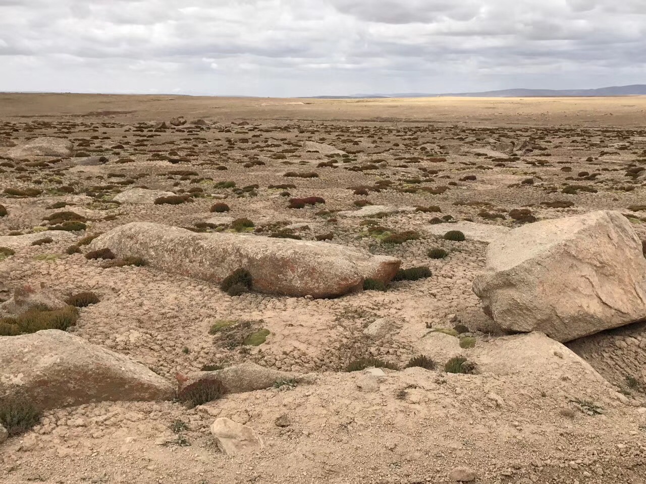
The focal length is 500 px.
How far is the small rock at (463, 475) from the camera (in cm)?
707.4
